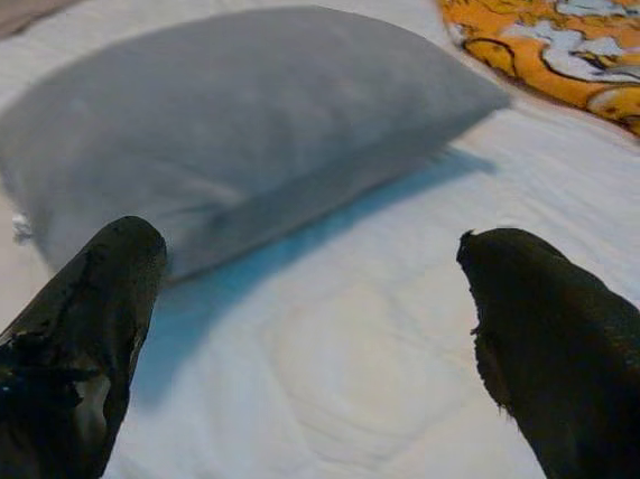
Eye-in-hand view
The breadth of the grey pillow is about 0.186 meters.
